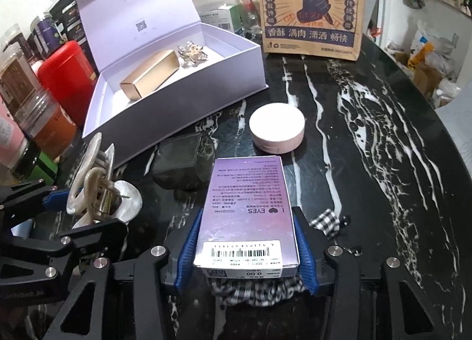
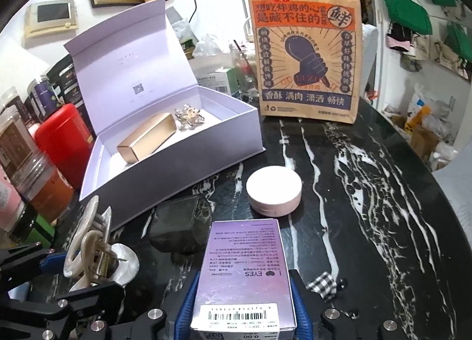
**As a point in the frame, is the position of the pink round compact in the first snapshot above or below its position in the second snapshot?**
above

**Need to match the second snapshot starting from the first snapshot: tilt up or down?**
up

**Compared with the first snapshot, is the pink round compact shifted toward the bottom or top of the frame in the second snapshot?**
bottom

